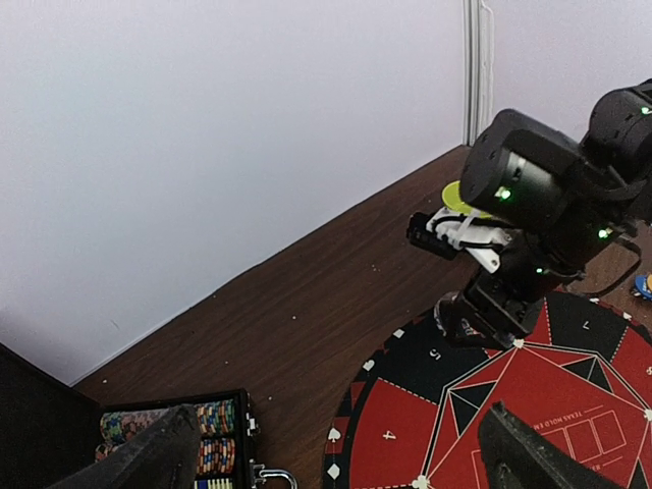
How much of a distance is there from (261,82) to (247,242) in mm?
249

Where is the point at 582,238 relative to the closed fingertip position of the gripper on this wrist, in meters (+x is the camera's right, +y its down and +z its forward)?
(0.167, -0.063, 0.100)

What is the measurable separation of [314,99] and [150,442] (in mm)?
525

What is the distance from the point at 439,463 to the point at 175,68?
21.26 inches

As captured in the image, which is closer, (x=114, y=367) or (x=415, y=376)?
(x=415, y=376)

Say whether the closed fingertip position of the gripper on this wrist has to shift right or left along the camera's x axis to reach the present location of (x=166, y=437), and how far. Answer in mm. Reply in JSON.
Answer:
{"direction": "left", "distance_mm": 46}

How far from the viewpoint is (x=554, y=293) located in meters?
0.421

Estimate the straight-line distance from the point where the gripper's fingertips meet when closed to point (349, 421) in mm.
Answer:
279

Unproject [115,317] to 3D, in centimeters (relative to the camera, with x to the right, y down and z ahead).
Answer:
(-33.0, 9.3, 43.8)

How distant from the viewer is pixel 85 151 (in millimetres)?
326

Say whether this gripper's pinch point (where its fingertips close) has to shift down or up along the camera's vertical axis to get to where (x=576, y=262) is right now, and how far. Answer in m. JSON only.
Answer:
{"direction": "up", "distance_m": 0.047}

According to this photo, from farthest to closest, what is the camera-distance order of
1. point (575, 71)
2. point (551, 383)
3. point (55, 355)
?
point (575, 71), point (55, 355), point (551, 383)

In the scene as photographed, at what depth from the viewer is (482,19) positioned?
0.608 metres

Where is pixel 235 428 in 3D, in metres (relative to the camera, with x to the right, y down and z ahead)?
(-0.104, 0.179, 0.315)

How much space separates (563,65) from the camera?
532 millimetres

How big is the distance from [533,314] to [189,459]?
274mm

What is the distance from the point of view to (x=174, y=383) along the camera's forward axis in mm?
403

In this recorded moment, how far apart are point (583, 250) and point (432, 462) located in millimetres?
244

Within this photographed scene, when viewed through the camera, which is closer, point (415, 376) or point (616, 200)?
point (616, 200)

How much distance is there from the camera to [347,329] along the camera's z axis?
0.439 m

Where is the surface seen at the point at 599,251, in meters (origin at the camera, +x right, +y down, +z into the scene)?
(0.189, -0.003, 0.197)

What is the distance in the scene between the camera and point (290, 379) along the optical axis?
1.291 feet

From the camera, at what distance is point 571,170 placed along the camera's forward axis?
0.173 m

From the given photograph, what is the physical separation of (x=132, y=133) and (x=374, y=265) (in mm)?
389

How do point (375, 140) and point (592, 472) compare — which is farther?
point (375, 140)

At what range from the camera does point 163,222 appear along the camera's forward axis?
17.11 inches

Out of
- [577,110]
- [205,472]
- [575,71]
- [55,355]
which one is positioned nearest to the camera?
[205,472]
